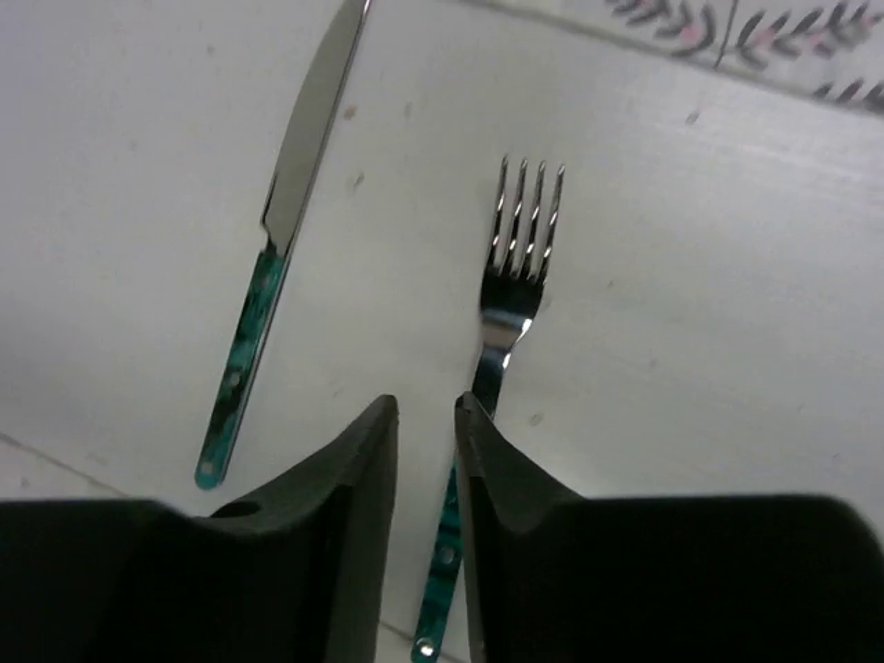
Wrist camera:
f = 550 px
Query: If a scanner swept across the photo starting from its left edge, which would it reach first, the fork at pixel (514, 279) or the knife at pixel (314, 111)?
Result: the knife
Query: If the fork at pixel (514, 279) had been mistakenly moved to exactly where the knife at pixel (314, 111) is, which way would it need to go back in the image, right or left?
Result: right
